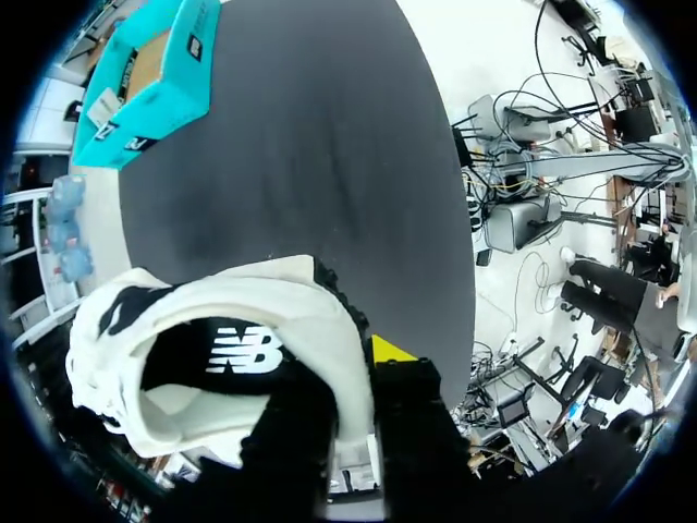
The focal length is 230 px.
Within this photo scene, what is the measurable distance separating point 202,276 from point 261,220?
16.0cm

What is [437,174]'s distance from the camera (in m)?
0.353

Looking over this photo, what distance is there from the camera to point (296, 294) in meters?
0.097

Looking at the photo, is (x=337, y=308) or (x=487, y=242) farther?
(x=487, y=242)

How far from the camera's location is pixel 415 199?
1.177ft

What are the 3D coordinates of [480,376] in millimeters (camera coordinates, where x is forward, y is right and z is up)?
(1418, 996, -940)

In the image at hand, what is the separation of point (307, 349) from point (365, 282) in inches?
11.97

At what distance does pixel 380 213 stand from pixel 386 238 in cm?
4.1

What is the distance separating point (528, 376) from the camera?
122.6cm

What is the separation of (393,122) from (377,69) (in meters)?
0.115

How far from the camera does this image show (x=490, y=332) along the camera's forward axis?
135.8 centimetres

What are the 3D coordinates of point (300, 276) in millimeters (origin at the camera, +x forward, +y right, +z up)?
(132, -32, -12)

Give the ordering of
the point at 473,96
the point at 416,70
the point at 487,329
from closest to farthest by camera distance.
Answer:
the point at 416,70, the point at 473,96, the point at 487,329

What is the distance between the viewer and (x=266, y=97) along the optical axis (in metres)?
0.299

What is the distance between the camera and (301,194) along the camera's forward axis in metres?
0.341

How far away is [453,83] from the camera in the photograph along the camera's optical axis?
3.240 ft

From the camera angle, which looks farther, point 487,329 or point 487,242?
point 487,329

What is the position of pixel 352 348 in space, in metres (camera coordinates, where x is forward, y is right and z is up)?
(0.085, -0.001, -0.036)

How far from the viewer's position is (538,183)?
32.47 inches

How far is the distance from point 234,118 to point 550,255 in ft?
6.580

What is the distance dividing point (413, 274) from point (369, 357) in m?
0.306

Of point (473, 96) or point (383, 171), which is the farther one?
point (473, 96)

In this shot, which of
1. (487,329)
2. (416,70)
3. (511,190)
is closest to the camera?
(416,70)
